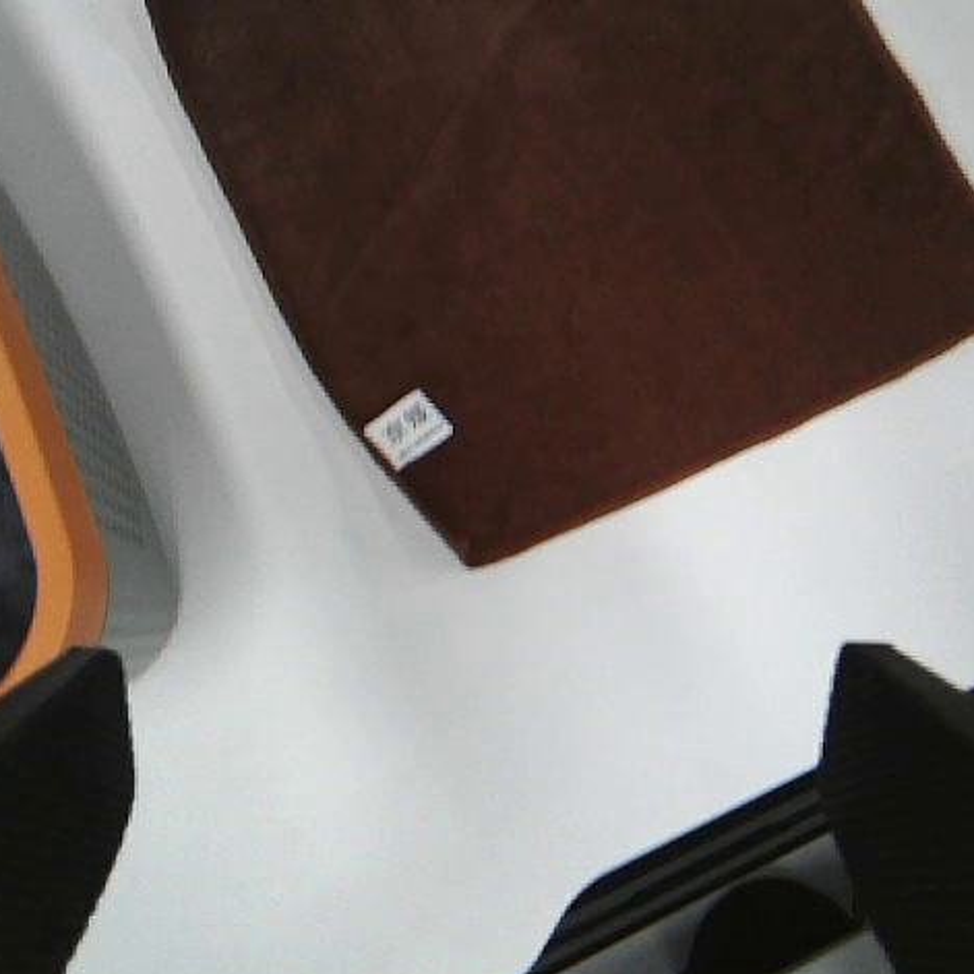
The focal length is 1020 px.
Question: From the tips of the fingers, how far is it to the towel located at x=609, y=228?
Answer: roughly 39.8 cm

